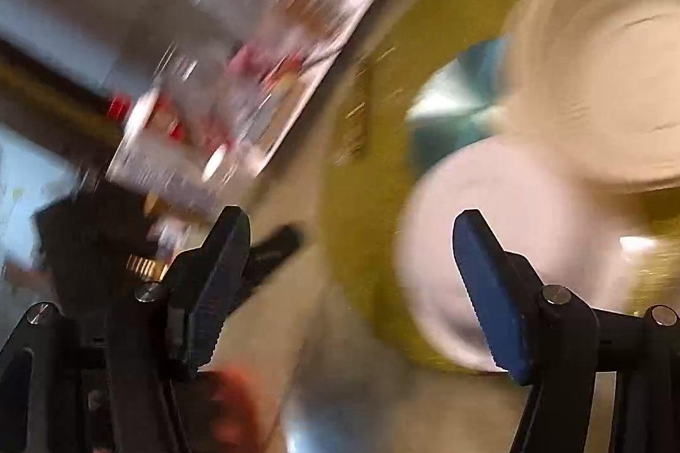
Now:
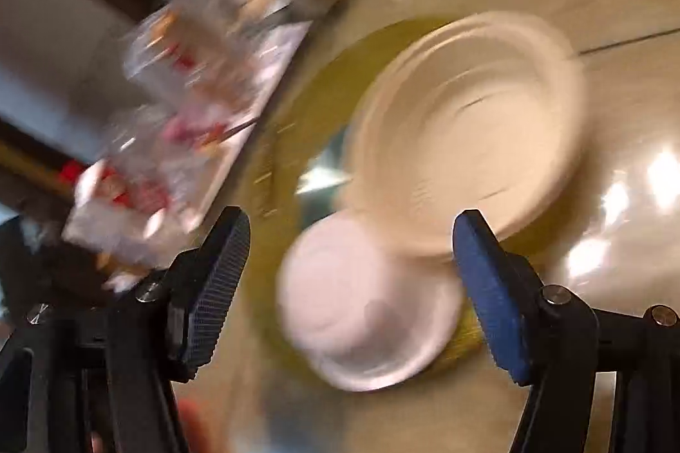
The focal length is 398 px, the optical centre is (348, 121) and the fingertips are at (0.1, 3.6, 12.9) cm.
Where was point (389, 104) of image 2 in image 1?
[551, 10]
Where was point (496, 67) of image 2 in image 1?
out of view
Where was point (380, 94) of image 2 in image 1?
out of view
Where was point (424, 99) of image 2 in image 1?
[580, 12]
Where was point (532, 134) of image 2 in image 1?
out of view
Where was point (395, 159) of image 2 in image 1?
[553, 77]
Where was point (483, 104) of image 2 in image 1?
[652, 24]
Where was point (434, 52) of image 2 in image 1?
out of view
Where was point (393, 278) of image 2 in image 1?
[580, 208]
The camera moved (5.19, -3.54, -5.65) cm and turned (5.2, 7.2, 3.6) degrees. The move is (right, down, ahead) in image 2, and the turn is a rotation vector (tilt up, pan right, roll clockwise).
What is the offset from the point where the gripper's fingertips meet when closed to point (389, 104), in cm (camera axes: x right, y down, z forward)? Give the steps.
Same point in image 1: (551, 10)
Lens distortion: too large to triangulate
Depth by eye: about 25.5 cm
Right of the camera = (x - centre x) * depth / focal length = (389 - 348) * 25.5 / 398 = 2.6 cm
Down from the camera = (y - centre y) * depth / focal length = (104 - 121) * 25.5 / 398 = -1.1 cm
Offset = (right, down, depth) - fingertips = (2.6, -1.1, 25.5) - (0.1, 3.6, 12.9) = (2.5, -4.7, 12.6) cm
Between the fingers? no
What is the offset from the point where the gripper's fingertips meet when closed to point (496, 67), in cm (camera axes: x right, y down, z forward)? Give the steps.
Same point in image 1: out of view, so can't triangulate
Depth by eye: about 23.9 cm
Right of the camera: about 9.4 cm
Down from the camera: about -3.4 cm
Offset = (right, down, depth) - fingertips = (9.4, -3.4, 23.9) - (0.1, 3.6, 12.9) = (9.3, -7.0, 11.0) cm
Between the fingers? no
